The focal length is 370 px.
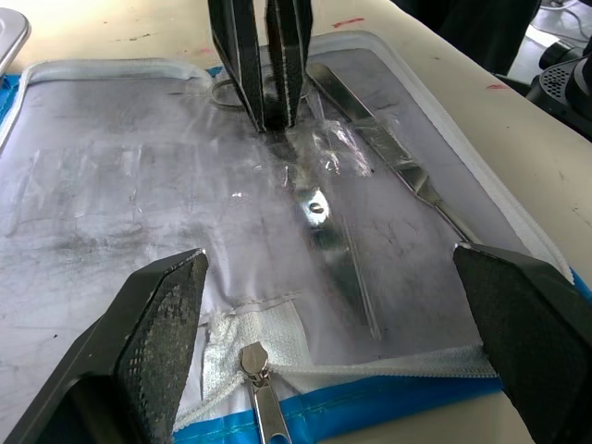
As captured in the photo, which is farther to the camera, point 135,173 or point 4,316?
point 135,173

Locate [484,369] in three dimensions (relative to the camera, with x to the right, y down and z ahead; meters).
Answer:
(0.042, 0.034, 0.081)

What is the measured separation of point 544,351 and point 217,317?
7.1 centimetres

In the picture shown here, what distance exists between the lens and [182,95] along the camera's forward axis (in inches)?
6.30

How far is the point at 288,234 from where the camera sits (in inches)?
4.39

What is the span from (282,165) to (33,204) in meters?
0.086

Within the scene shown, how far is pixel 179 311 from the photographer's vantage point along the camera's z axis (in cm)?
8.1

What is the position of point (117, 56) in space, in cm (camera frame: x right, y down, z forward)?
(-10.4, -9.4, 20.7)

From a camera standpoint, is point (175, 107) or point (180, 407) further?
point (175, 107)

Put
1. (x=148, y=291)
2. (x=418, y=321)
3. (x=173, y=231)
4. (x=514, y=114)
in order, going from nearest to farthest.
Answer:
(x=148, y=291)
(x=418, y=321)
(x=173, y=231)
(x=514, y=114)

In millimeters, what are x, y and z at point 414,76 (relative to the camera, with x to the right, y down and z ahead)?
(52, -65, 162)

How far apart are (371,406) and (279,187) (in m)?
0.071

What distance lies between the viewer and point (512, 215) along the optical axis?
4.40 inches

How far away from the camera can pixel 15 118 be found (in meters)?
0.156

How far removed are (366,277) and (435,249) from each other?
0.022 m

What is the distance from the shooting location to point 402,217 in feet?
0.367

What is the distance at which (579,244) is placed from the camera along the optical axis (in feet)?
0.349

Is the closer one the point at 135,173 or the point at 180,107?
the point at 135,173

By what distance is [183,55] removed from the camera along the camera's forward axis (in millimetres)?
202

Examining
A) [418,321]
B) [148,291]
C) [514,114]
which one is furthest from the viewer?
[514,114]

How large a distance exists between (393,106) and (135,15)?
0.659 ft

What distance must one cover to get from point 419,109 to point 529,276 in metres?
0.097

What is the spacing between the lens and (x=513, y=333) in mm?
71
